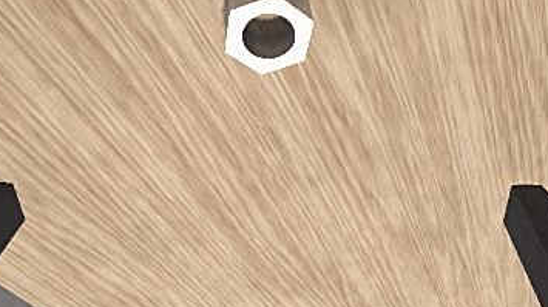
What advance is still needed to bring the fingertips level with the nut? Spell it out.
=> eighty-two millimetres
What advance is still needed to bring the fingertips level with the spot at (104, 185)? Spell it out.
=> ninety-three millimetres
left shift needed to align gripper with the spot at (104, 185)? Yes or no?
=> yes
